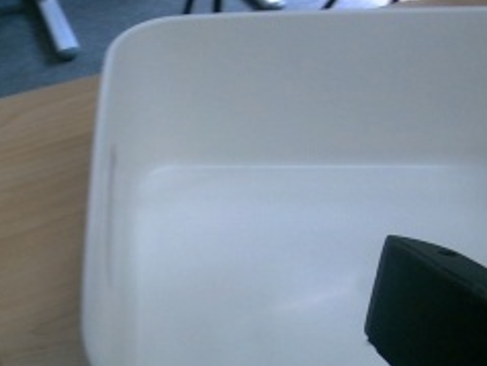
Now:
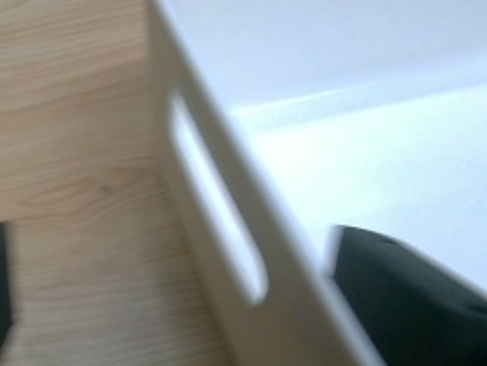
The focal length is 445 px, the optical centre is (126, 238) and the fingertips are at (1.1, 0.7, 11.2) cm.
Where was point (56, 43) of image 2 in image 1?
[45, 163]
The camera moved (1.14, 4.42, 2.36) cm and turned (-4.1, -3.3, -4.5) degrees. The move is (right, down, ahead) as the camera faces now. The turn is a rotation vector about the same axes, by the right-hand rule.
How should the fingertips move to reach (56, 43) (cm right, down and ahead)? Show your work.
In image 1: (45, 163)
Lens distortion: small
With the camera's turn undone = (45, 163) rotated by (4.1, 3.3, 4.5) degrees = (78, 125)
Disparity in y = 125 - 43 = 82 px
Pixels from centre = 125 - 238 = -113 px
Depth = (focal length × move down - pixels from centre × move ahead) / disparity = (445 × 4.42 - (-113) × 2.36) / 82 = (1966.9 - (-266.68)) / 82 = 2233.58 / 82 = 27.2 cm
Right of the camera = (x - centre x) × depth / focal length = (56 - 126) × 27.2 / 445 = -4.3 cm
Down from the camera = (y - centre y) × depth / focal length = (43 - 238) × 27.2 / 445 = -11.9 cm
From the fingertips = (right, down, depth) - fingertips = (-4.3, -11.9, 27.2) - (1.1, 0.7, 11.2) = (-5.4, -12.6, 16.0) cm
Between the fingers? no
